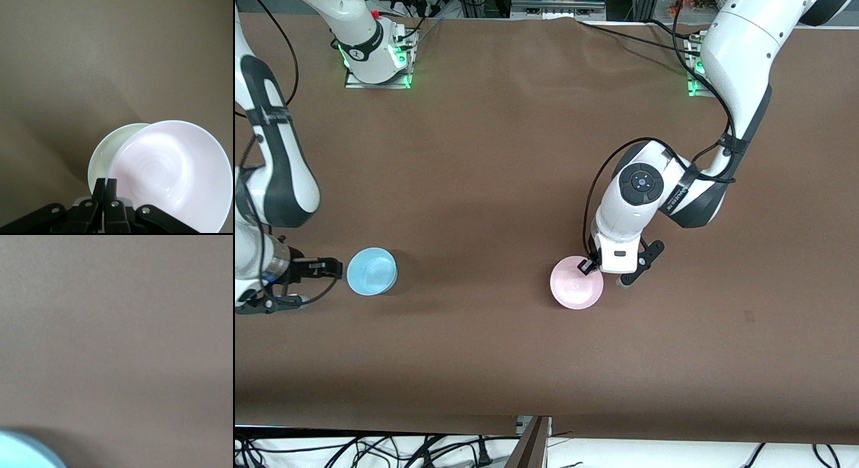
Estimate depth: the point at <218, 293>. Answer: 24.5 centimeters
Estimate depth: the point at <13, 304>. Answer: 25.3 centimeters
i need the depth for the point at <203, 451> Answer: 24.9 centimeters
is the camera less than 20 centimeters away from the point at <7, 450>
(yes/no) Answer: no
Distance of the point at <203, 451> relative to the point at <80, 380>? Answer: 8.2 centimeters
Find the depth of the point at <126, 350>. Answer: 25.0 centimeters
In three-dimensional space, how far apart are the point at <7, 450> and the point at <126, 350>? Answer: 8.7 centimeters
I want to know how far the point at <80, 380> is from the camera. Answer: 25.2 centimeters
